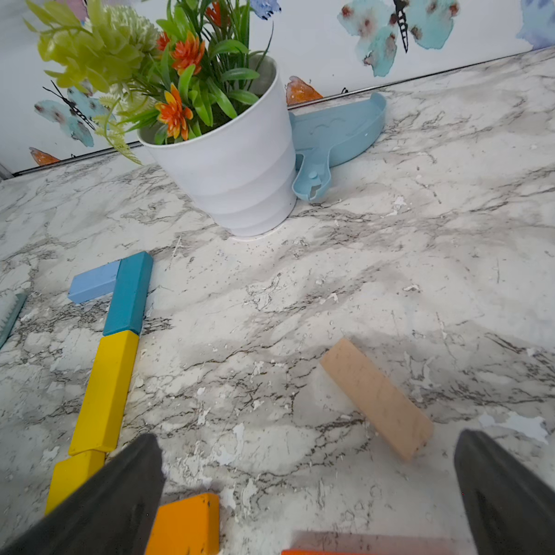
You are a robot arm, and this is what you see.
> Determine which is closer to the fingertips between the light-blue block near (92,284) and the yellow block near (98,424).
Nearer: the yellow block
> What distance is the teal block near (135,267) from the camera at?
Its depth is about 32.6 cm.
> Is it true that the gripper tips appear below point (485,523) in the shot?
No.
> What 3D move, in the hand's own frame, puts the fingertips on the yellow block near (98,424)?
Using the gripper's own axes, the move from the fingertips to the yellow block near (98,424) is 15.6 cm left, 11.1 cm down and 9.9 cm forward.
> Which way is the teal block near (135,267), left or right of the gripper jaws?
I'm going with left.
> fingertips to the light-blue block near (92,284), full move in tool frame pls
It's 22.7 cm left, 6.8 cm down and 22.9 cm forward.
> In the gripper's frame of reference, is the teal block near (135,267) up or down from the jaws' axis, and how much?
The up/down move of the end effector in its own frame that lines it up with the teal block near (135,267) is 5.0 cm down.
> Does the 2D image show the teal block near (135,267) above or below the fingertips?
In the 2D image, the teal block near (135,267) is above the fingertips.
